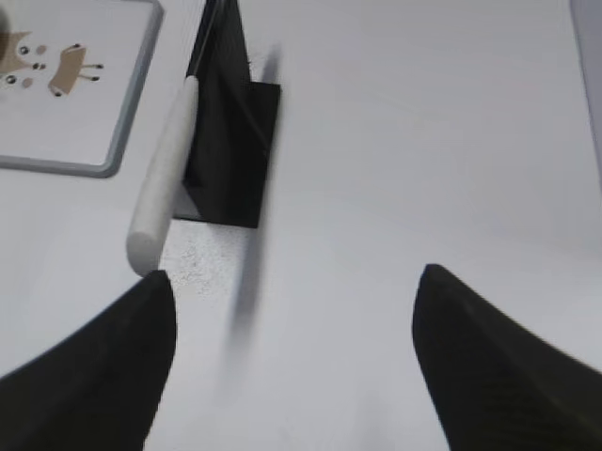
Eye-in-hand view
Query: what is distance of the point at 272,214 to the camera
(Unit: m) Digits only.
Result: 0.415
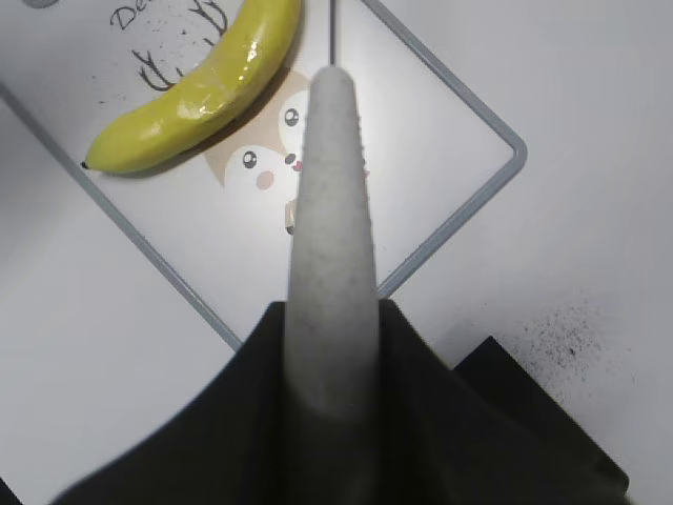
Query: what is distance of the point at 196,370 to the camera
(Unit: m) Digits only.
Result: 0.350
